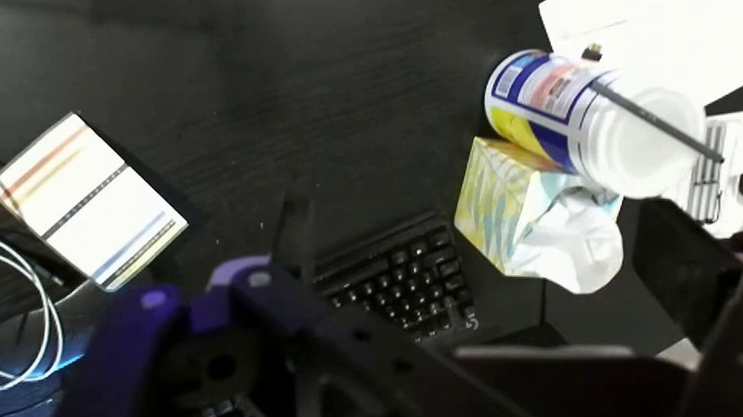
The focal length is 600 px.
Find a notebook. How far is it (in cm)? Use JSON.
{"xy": [85, 199], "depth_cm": 56.3}
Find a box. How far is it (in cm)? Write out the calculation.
Position in the image: (493, 202)
Opposite edges: (528, 277), (555, 170)
Size in pixels = √((555 - 528)² + (277 - 170)²) = 110 px
Actual size ≈ 11.0 cm
Distance = focal length × actual size / size in pixels = 600 × 11.0 / 110 = 60.0 cm
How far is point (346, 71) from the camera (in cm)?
62.4
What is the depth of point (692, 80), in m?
0.751
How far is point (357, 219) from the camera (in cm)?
67.0
